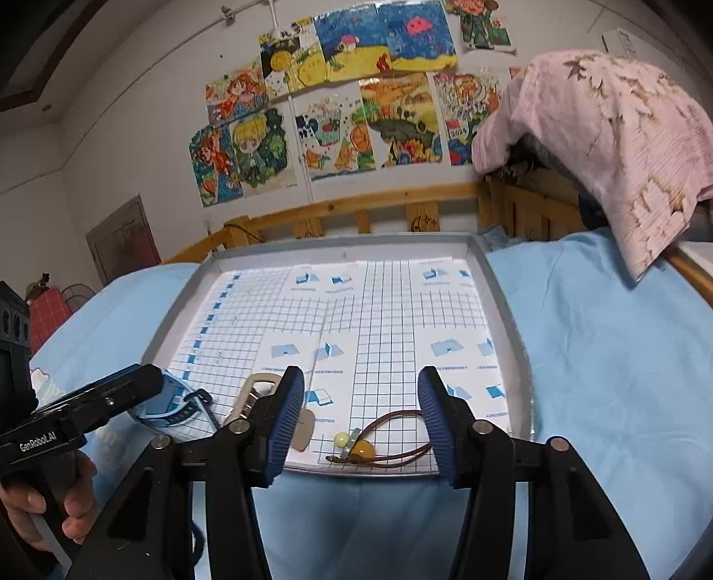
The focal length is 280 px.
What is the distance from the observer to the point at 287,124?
0.941 meters

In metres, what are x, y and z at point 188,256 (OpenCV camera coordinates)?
(-0.589, -0.123, 0.842)

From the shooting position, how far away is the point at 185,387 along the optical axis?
0.203 meters

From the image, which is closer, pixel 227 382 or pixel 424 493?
pixel 424 493

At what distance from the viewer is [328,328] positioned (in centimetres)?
26.3

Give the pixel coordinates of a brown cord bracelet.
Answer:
[392,442]

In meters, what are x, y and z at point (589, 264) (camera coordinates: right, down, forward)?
(0.277, -0.035, 0.244)

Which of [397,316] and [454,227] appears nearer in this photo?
[397,316]

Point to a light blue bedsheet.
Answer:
[604, 341]

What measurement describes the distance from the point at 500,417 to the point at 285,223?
1063mm

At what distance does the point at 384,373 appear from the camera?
0.217 metres

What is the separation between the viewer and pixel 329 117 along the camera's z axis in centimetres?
91.1

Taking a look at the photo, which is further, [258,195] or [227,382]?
[258,195]

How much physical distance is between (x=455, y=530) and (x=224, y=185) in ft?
4.368

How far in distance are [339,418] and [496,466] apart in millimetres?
153

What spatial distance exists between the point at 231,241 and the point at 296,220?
0.298m

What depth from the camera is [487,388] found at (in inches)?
7.48

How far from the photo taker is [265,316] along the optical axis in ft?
0.936

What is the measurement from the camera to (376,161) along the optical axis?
0.971 m
